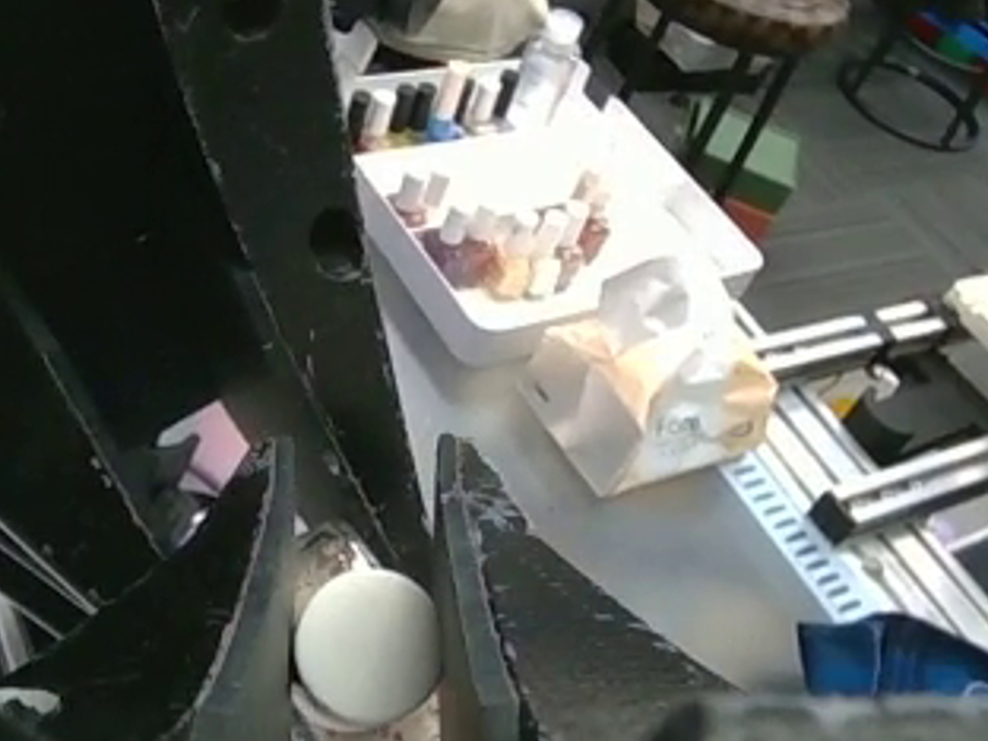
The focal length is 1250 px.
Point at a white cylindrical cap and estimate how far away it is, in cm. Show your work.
Location: (365, 638)
Opposite edges: (367, 571), (367, 726)
Apparent size = 726 - 571 = 155 px
Physical size: about 1.6 cm
Distance from the camera = focal length * physical size / apparent size = 1250 * 1.6 / 155 = 12.9 cm
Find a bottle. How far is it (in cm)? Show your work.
Location: (549, 64)
Opposite edges: (518, 128), (572, 14)
Apparent size = sqrt((572 - 518)^2 + (128 - 14)^2) = 126 px
Physical size: about 9.4 cm
Distance from the camera = focal length * physical size / apparent size = 1250 * 9.4 / 126 = 93.3 cm
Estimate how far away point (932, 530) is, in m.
0.82
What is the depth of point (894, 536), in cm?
80.3
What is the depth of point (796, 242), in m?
2.38
